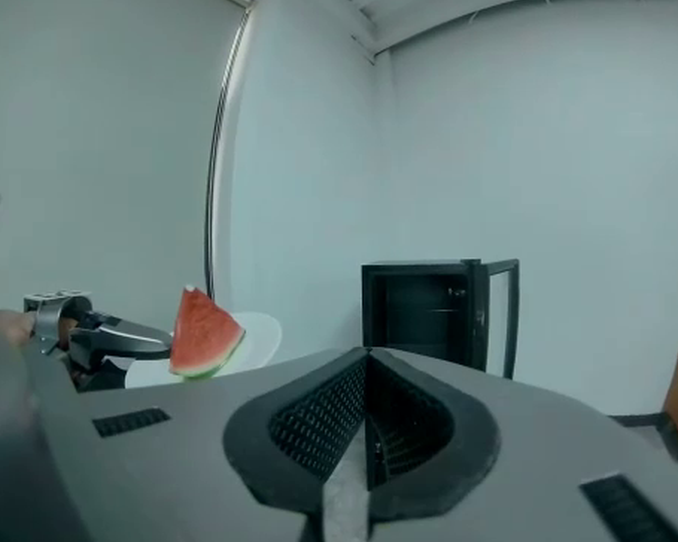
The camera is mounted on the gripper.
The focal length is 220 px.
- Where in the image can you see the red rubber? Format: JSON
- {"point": null}
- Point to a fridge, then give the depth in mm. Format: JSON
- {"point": [431, 308], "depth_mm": 909}
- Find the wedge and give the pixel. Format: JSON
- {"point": [201, 332]}
